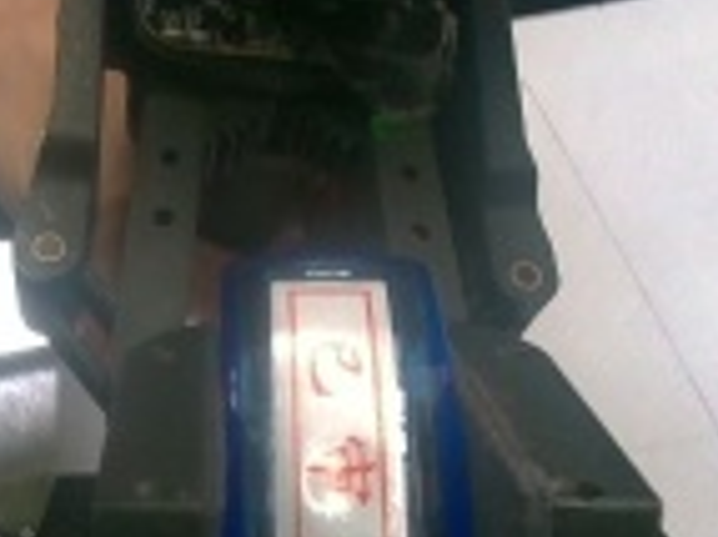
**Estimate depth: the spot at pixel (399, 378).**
89 millimeters.

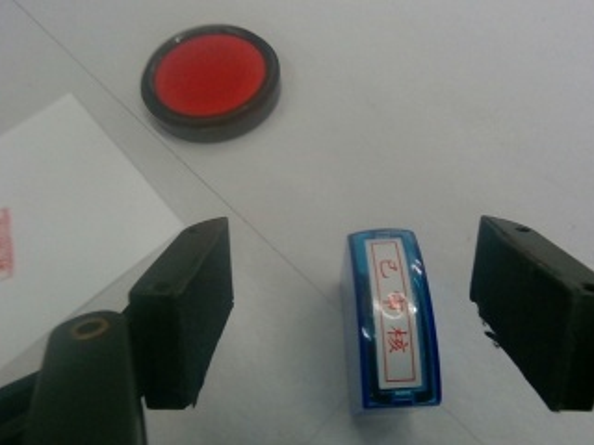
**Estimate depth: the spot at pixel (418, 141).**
190 millimeters.

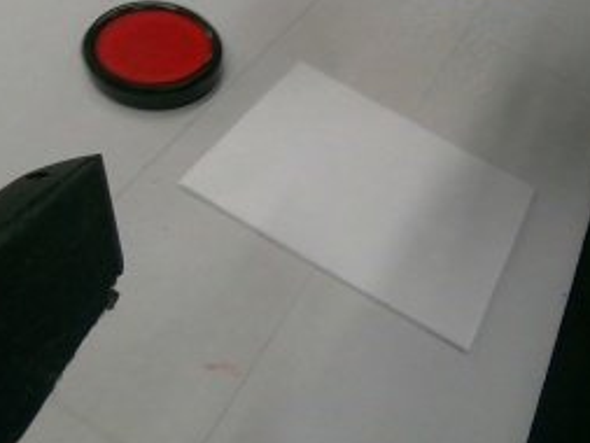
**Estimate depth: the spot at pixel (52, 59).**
269 millimeters.

